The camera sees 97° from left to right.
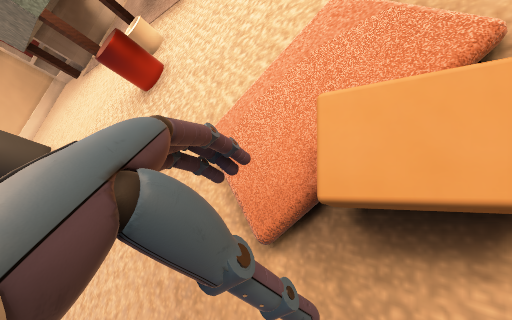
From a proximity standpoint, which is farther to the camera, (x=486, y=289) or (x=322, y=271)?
(x=322, y=271)

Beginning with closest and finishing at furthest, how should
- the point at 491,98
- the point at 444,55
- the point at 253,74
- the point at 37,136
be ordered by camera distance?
the point at 491,98
the point at 444,55
the point at 253,74
the point at 37,136

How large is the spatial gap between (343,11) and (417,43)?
12.1 centimetres

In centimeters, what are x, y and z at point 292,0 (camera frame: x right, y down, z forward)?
(6.9, -30.2, 42.8)

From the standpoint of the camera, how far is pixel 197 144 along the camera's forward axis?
16.6cm

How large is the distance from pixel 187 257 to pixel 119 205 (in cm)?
3.1

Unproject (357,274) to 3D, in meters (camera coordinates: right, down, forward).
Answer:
(0.088, 0.099, 0.196)

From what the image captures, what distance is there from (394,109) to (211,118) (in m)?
0.335

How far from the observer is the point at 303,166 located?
0.241 metres

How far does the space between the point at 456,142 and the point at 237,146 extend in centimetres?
15.6

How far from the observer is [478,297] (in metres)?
0.151

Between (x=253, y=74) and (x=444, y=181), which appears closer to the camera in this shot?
(x=444, y=181)

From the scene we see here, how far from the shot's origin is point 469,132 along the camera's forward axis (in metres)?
0.133

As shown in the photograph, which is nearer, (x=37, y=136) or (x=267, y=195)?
(x=267, y=195)

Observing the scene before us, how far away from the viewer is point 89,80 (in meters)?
1.540

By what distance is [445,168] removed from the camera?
0.134 metres

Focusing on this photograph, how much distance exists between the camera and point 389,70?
225 millimetres

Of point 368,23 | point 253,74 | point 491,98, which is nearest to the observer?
point 491,98

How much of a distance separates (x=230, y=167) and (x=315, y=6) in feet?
1.086

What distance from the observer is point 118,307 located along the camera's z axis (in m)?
0.375

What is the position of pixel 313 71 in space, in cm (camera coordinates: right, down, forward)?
(7.3, -11.2, 28.7)

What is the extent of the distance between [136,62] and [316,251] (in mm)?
697

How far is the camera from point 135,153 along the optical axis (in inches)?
3.56
